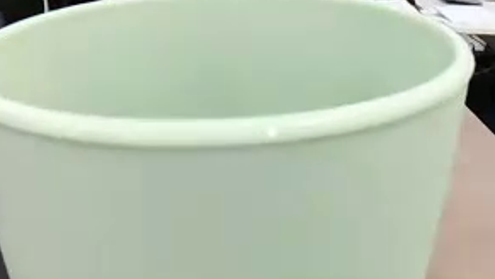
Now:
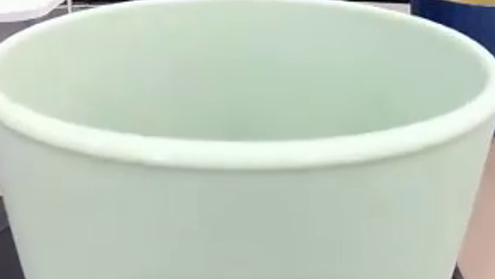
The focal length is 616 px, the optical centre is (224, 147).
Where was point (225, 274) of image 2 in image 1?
moved
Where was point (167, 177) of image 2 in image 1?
moved
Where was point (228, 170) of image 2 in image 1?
moved
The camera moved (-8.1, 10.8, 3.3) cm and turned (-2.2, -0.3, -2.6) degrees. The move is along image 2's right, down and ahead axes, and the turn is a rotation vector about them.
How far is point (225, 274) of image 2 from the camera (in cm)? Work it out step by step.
Same point in image 1: it moved, so can't triangulate
Depth ≈ 7.0 cm
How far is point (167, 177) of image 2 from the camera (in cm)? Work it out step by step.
Same point in image 1: it moved, so can't triangulate
Depth ≈ 6.4 cm
